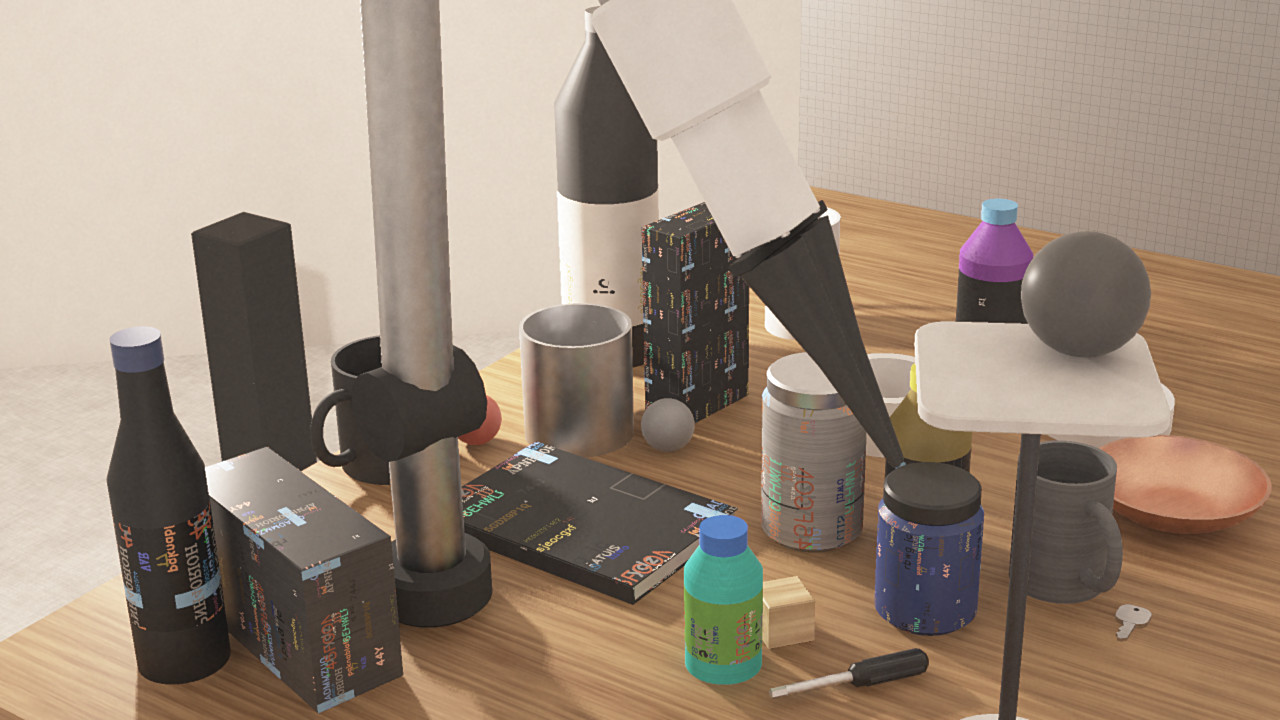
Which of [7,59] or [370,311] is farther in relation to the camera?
[370,311]

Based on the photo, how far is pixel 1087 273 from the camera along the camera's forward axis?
2.908 ft

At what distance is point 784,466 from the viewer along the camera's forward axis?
3.998ft

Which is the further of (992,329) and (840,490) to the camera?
(840,490)

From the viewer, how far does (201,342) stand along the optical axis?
3.710 meters

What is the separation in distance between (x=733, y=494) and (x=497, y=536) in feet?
0.631

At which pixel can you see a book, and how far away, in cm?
(586, 520), 126.4 cm

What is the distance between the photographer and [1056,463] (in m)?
1.204

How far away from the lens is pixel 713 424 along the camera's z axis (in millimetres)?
1434

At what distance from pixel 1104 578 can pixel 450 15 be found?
259.7 cm

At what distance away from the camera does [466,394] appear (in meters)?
1.123

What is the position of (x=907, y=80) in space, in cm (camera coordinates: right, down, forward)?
(28.7, -30.0, 186.1)

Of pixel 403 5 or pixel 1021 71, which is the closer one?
pixel 403 5

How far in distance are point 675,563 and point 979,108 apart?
0.799 metres

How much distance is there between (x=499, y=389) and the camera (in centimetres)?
150.3

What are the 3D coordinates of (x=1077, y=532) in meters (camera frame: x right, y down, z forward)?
(0.292, 0.115, 1.155)

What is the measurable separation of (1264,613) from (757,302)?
0.634 metres

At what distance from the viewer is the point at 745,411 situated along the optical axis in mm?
1455
